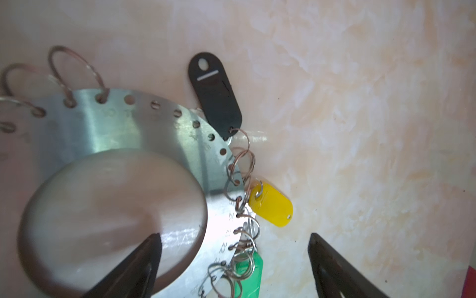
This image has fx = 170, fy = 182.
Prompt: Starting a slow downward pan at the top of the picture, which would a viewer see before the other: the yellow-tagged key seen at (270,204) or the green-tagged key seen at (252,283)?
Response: The yellow-tagged key.

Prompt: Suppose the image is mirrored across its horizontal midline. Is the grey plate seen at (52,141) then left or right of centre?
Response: Left.

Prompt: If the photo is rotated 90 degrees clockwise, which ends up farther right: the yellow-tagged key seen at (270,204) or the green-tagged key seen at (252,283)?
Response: The yellow-tagged key.

